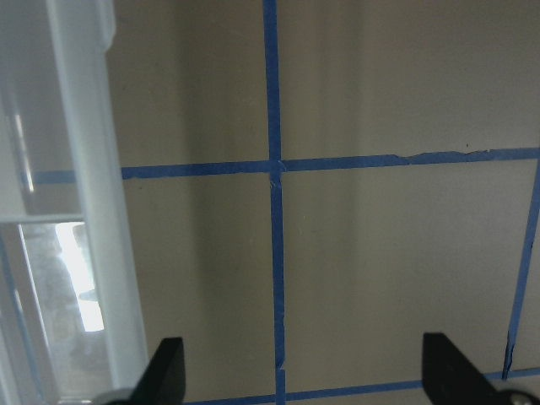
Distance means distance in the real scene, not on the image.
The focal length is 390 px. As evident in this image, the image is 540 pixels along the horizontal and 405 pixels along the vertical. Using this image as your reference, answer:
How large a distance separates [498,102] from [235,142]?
0.218 m

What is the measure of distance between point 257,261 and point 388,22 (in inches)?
8.62

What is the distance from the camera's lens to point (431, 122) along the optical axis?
0.322 metres

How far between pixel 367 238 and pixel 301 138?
0.353 feet

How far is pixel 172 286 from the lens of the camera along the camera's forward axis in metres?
0.345

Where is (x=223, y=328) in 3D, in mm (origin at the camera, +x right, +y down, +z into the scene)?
(-44, 115, 362)

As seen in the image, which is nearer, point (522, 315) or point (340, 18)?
point (340, 18)

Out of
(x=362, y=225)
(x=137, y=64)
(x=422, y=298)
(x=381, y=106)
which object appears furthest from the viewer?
(x=422, y=298)

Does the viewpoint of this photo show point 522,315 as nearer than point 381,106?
No

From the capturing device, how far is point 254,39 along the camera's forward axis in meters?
0.293

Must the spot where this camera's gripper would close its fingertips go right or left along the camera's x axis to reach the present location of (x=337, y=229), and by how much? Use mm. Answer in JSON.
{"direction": "right", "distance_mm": 46}

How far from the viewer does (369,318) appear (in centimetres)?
37.2

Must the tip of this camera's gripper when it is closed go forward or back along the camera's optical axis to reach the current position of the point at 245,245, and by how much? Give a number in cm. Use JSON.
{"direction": "forward", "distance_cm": 18.0}

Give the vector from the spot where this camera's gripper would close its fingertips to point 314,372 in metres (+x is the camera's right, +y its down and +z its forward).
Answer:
(0.030, 0.108, 0.224)

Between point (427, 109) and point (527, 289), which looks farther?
point (527, 289)

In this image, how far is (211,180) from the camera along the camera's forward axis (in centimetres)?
32.1

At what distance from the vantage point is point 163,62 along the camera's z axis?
292 millimetres

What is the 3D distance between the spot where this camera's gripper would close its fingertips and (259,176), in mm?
183

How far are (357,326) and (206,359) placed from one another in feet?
0.480

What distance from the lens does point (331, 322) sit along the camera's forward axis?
370mm

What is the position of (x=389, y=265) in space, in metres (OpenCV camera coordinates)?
(0.108, 0.056, 0.357)

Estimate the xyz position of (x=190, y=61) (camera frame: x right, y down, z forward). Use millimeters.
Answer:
(-60, -107, 293)

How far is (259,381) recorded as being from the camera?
38.2 centimetres

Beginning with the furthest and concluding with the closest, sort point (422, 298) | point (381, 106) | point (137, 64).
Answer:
point (422, 298) > point (381, 106) > point (137, 64)

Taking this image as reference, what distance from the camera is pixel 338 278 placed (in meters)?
0.357

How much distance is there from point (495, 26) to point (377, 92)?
10.4 centimetres
